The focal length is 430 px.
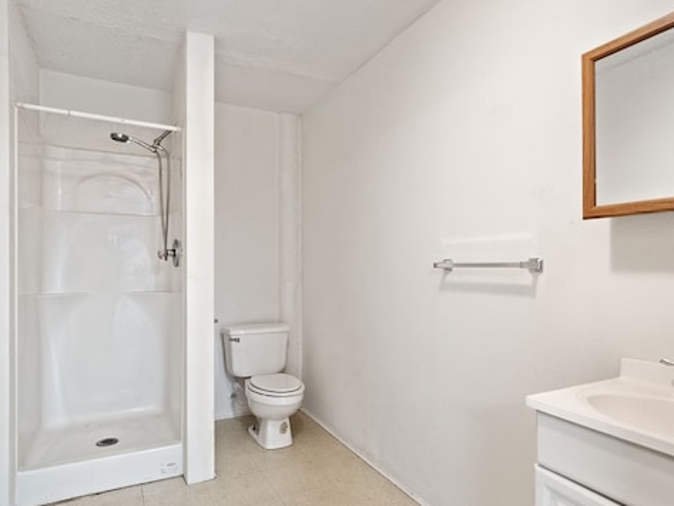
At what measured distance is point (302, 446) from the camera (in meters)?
2.66

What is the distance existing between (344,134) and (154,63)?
1209 millimetres

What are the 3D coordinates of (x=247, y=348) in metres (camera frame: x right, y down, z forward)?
(-0.63, 0.67, 3.00)

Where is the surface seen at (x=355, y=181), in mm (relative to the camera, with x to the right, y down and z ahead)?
(112, -426, 2642)

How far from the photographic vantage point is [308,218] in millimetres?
3282

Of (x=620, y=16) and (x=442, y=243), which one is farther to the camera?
(x=442, y=243)

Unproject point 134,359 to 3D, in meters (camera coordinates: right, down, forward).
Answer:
(-1.38, 0.73, 2.92)

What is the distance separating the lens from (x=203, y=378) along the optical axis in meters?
2.25

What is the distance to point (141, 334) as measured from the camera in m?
2.96

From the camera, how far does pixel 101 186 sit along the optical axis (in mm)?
2878

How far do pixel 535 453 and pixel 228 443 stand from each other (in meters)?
1.92

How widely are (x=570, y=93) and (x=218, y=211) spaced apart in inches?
96.5

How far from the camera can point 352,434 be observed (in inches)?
104

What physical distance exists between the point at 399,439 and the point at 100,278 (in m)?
2.16

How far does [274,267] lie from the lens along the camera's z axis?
3.40 m

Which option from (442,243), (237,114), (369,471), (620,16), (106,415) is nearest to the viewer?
(620,16)

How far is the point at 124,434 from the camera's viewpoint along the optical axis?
256 centimetres

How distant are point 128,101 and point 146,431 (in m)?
2.16

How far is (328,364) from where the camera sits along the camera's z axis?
2970mm

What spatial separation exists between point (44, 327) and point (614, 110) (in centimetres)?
312

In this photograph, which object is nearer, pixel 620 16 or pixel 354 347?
pixel 620 16

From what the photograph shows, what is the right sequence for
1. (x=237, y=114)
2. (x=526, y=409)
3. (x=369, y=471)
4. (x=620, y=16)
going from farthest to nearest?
(x=237, y=114), (x=369, y=471), (x=526, y=409), (x=620, y=16)

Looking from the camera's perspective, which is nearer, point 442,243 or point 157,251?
point 442,243
